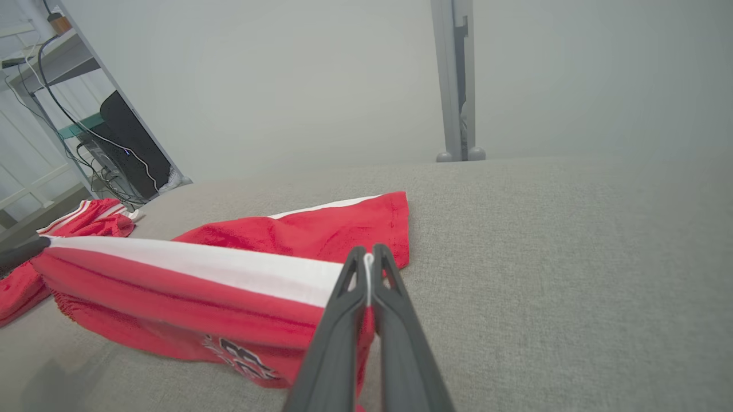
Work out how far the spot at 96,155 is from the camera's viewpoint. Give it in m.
1.476 m
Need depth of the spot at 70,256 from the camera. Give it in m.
0.189 m
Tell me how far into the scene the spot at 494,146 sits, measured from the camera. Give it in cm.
65.1 cm
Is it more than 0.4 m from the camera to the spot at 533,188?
no
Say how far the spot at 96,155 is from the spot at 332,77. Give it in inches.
63.2 in
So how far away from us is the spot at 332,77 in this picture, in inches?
25.6 in
